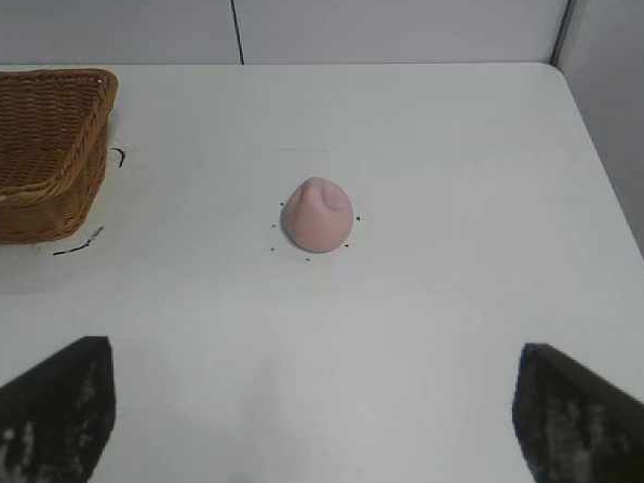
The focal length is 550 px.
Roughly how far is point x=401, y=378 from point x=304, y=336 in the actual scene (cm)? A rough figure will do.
8
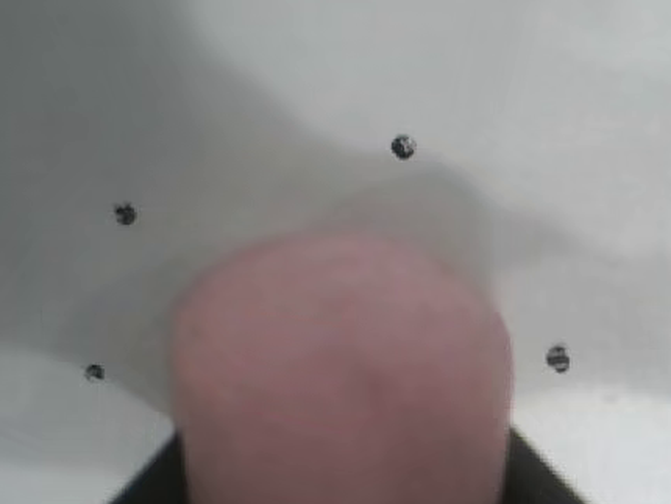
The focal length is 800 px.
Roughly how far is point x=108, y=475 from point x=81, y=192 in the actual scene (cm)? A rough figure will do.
5
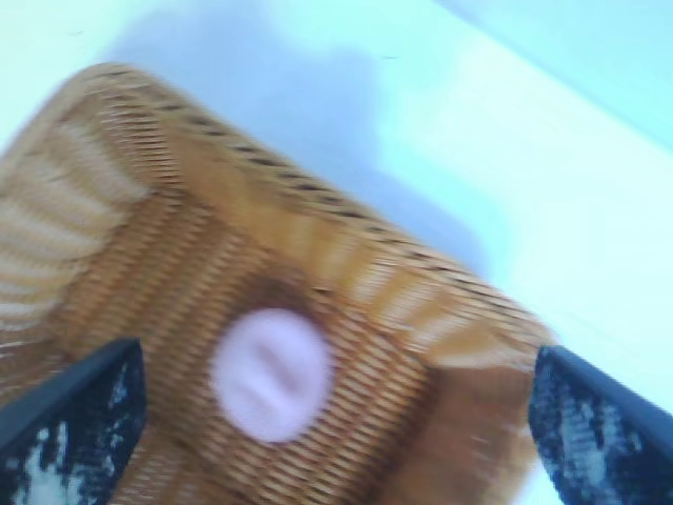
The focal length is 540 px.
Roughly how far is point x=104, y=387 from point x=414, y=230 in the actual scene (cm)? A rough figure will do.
22
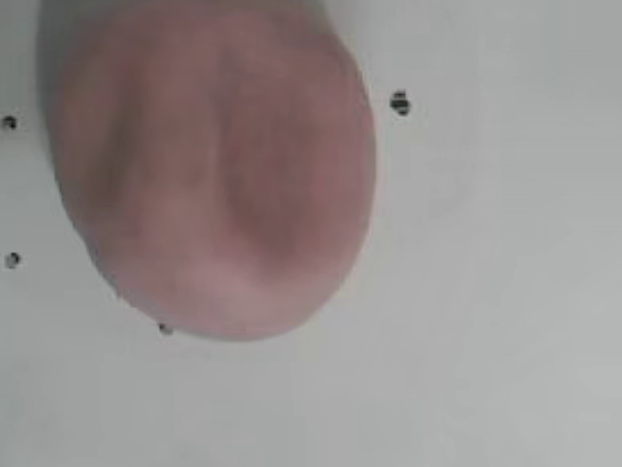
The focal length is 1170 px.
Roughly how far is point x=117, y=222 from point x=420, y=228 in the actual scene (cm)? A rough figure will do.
6
